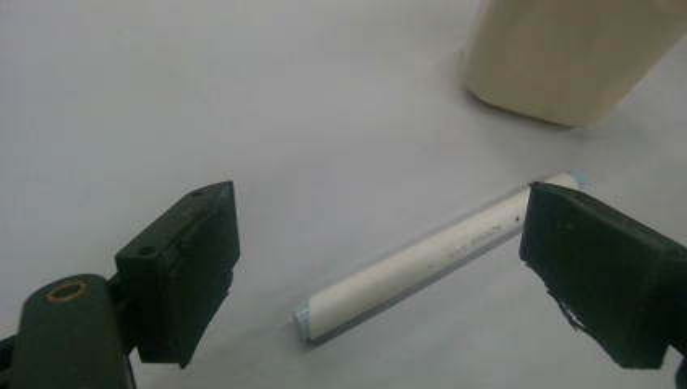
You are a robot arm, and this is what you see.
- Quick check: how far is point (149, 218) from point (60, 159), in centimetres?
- Approximately 5 cm
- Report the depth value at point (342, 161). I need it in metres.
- Approximately 0.17 m
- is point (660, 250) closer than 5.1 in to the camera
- Yep
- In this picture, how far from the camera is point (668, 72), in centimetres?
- Approximately 26 cm
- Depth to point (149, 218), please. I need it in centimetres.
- Approximately 14 cm
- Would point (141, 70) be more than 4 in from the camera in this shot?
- Yep
